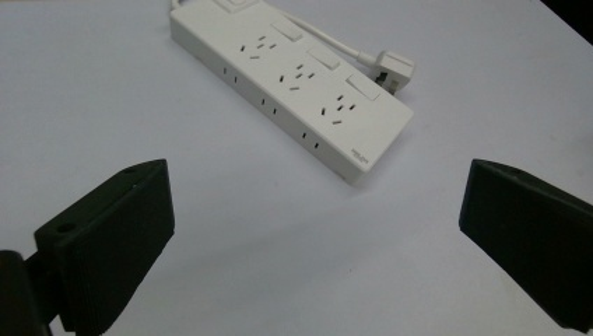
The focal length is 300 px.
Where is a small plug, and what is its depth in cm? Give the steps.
Position in the image: (392, 69)
Endpoints: (376, 60), (408, 81)
Apparent size = sqrt((408 - 376)**2 + (81 - 60)**2) = 38 px
Real size ~ 3.5 cm
Depth = focal length * real size / apparent size = 300 * 3.5 / 38 = 27.6 cm
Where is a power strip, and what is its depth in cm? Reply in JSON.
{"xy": [322, 101], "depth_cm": 24.5}
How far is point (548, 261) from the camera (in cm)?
6.8
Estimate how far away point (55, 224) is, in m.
0.060
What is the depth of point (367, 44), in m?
0.335
